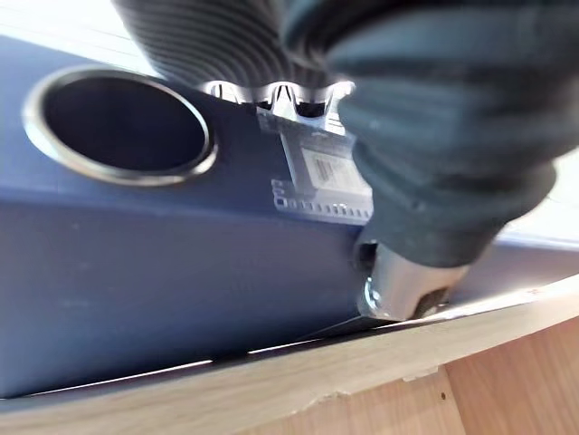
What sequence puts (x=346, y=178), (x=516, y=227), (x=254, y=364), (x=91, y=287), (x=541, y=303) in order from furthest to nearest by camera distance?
(x=541, y=303) → (x=516, y=227) → (x=254, y=364) → (x=346, y=178) → (x=91, y=287)

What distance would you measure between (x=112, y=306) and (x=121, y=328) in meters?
0.012

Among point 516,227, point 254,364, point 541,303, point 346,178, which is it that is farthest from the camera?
point 541,303

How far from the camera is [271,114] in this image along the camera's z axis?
85 millimetres

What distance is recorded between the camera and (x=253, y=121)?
78 mm

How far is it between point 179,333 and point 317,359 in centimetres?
6.3

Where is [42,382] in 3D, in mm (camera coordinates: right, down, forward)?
(-82, 50, 86)

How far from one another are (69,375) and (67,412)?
0.053 feet

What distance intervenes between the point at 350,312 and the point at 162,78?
114 mm

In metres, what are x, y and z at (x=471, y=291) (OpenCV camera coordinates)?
(0.122, 0.046, 0.192)

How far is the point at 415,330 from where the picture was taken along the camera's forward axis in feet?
0.550

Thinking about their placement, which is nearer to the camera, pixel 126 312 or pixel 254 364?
pixel 126 312

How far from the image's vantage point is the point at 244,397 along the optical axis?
98mm

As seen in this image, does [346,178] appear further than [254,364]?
No

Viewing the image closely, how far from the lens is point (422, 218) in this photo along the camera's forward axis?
6.6 centimetres

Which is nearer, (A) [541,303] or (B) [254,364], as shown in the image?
(B) [254,364]

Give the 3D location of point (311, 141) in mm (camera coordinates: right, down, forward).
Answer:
(4, -26, 84)

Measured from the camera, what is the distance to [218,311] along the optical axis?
0.286 feet

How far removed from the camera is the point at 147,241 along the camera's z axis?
0.056 metres

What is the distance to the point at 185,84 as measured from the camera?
0.230 feet

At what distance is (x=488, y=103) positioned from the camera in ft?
0.131

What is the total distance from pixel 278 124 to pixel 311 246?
0.128ft
